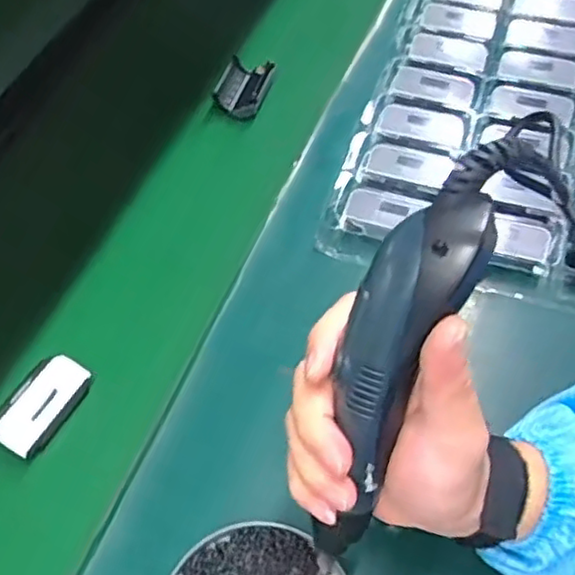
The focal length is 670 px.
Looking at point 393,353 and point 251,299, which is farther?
point 251,299

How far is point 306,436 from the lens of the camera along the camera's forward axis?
1.021ft

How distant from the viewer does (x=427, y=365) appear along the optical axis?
271 millimetres

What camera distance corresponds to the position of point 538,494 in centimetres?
33.7

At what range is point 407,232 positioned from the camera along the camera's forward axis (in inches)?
10.59

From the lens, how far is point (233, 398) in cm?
47.2

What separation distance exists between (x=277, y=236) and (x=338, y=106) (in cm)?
17.0

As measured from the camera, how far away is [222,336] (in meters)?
0.498

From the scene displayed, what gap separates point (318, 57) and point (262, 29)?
103mm

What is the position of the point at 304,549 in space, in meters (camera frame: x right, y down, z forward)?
(0.010, 0.161, 0.401)

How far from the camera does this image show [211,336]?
495 mm

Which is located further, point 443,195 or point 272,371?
point 272,371

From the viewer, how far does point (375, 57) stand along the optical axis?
0.707 metres

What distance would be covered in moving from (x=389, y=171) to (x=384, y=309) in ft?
1.107

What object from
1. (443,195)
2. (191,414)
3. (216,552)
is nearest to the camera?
(443,195)

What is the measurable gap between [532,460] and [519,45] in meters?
0.503

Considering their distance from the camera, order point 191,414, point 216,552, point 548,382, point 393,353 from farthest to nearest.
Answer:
point 548,382
point 191,414
point 216,552
point 393,353

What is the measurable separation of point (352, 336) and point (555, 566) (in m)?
0.185

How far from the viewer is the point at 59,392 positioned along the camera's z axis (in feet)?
1.567

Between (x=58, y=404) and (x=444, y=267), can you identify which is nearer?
(x=444, y=267)

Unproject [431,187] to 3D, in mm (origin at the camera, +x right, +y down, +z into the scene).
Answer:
(124, -85, 589)

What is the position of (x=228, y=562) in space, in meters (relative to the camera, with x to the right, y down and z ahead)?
(-0.036, 0.168, 0.398)
